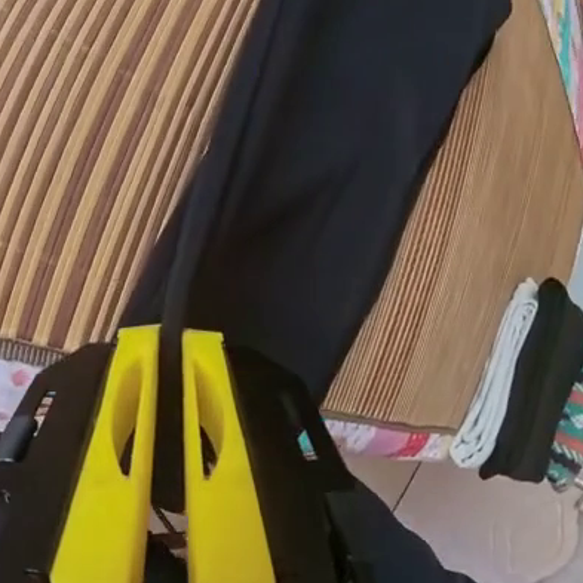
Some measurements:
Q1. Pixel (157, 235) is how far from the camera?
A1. approximately 23.3 centimeters

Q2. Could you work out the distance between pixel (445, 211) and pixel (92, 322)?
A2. approximately 43.1 centimeters

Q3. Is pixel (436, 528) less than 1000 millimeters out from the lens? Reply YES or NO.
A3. NO

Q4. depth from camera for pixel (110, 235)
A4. approximately 21.1 centimeters

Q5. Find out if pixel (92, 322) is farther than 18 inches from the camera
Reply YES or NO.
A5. NO

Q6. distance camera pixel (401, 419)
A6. approximately 54.3 centimeters

